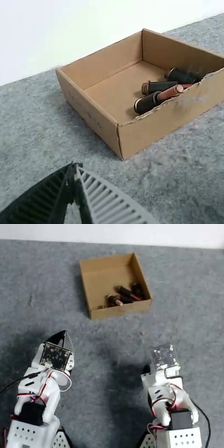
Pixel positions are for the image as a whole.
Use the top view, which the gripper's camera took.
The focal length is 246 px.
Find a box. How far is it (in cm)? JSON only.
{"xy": [170, 117], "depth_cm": 25.1}
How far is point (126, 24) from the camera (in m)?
0.44
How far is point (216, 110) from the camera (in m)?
0.28
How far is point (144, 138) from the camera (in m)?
0.25
